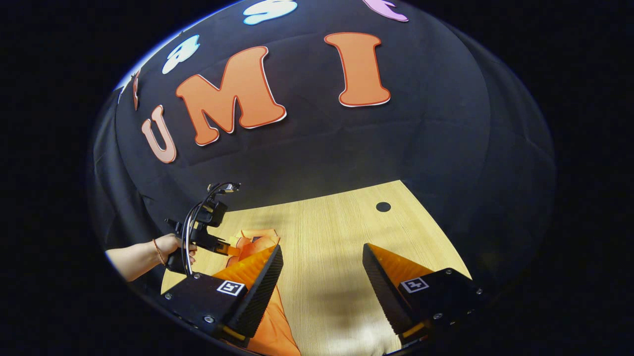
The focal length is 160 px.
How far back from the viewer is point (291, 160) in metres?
0.52

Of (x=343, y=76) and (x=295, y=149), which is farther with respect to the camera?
(x=295, y=149)

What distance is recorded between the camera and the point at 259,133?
443 mm

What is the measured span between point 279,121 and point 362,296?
562mm

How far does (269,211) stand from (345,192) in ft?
1.08

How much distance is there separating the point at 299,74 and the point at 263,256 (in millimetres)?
449

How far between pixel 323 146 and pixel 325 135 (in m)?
0.04

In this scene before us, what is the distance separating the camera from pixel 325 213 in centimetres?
55.8

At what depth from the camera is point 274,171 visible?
549 mm

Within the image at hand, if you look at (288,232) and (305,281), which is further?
(288,232)

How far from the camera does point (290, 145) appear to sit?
0.48 m

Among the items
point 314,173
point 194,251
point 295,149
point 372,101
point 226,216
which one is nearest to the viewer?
point 194,251

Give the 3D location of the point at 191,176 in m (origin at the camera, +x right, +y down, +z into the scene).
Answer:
(-0.550, -0.030, 0.534)

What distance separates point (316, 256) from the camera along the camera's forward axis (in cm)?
40.0

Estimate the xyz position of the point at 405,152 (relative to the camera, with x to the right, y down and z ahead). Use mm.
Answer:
(314, -124, 500)

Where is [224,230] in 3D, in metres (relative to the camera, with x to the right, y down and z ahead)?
(-0.405, 0.237, 0.572)

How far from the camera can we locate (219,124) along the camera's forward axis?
1.335 ft

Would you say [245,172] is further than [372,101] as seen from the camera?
Yes

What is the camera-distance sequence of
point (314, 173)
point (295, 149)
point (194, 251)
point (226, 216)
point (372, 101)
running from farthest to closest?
point (226, 216) > point (314, 173) > point (295, 149) > point (372, 101) > point (194, 251)

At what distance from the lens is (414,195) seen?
0.65 meters

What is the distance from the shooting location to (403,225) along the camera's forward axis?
414 mm

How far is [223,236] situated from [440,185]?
38.92 inches

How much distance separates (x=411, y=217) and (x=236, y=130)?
0.63 metres
